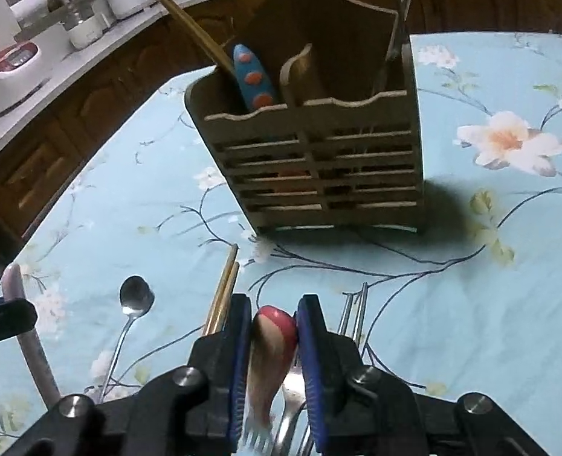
Input: Which of the surface at (350, 166) and the surface at (426, 171) is at the front, depth-wise?
Output: the surface at (350, 166)
Input: Tell me the distance from the camera to the surface at (348, 414). Don't use digits.
Output: eight centimetres
Input: Find the distance between the surface at (213, 322) and the camera. Don't use digits.
Output: twenty-seven centimetres
Input: Depth of the surface at (144, 295) from the viewer? Don't use digits.
Output: thirty centimetres
Input: is the surface at (461, 393) further away than 24 centimetres from cam
Output: no
Input: For this image, determine the depth of the surface at (365, 121). Don't use digits.
Output: twenty-one centimetres
Input: Could you work out the distance between the surface at (348, 414) and the surface at (144, 295)? Don't use digits.
Output: twenty-six centimetres
